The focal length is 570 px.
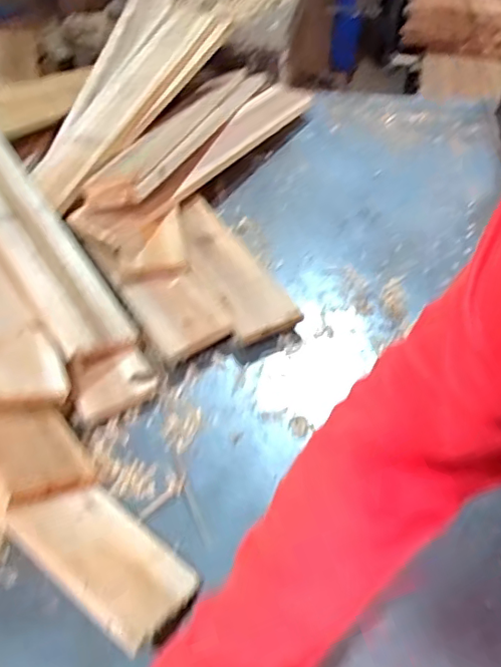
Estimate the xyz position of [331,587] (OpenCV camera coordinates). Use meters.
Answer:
(0.045, 0.140, 0.318)

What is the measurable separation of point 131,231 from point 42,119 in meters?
0.288

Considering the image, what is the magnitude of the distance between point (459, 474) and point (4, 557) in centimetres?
39.6

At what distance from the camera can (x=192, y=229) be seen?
0.744m

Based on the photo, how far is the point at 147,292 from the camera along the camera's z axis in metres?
0.666

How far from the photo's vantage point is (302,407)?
23.52 inches

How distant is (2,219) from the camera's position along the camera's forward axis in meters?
0.640

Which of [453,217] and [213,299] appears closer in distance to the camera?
[213,299]

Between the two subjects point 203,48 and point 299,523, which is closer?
point 299,523

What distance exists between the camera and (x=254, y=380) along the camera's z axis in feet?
2.019

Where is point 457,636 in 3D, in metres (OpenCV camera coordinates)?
(0.161, 0.235, 0.445)

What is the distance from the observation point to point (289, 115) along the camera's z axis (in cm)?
92.3

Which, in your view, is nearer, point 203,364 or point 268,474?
point 268,474

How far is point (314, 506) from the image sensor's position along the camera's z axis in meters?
0.326

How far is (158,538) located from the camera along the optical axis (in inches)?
19.64

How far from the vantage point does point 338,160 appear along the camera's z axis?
2.935 ft

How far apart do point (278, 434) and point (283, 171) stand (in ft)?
1.552

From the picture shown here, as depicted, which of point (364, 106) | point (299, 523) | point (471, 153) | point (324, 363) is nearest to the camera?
point (299, 523)

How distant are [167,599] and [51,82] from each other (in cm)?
81.0

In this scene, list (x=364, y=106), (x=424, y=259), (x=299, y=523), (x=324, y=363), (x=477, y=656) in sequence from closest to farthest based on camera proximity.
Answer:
(x=299, y=523) → (x=477, y=656) → (x=324, y=363) → (x=424, y=259) → (x=364, y=106)

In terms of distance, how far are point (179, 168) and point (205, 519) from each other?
18.12 inches

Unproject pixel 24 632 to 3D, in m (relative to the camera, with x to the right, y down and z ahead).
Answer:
(-0.177, 0.235, 0.460)

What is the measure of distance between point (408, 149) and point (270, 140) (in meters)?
0.225
